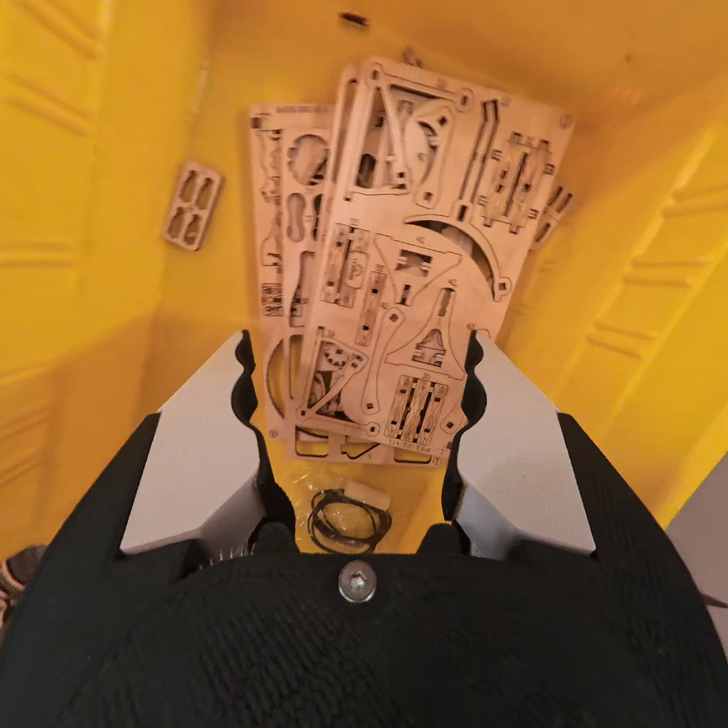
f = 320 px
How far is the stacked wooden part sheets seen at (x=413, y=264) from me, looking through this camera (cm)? About 14.8cm
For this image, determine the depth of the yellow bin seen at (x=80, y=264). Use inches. About 4.9in
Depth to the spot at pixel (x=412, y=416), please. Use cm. About 16.9cm
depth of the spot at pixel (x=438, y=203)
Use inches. About 5.6in
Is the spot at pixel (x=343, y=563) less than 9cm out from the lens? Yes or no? Yes
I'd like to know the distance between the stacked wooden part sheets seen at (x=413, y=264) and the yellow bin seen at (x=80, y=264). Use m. About 0.137m
